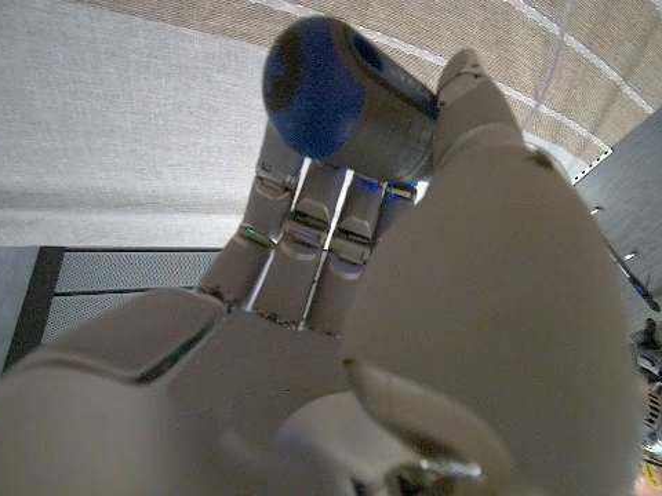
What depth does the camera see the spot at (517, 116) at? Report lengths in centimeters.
About 64.0 centimeters.
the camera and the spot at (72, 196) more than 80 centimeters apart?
No.
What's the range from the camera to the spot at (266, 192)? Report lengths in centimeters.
About 11.1 centimeters.
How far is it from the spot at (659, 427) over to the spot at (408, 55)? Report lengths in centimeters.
About 53.5 centimeters.
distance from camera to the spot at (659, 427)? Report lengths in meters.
About 0.227 meters.
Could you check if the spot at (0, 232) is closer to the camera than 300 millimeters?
No.
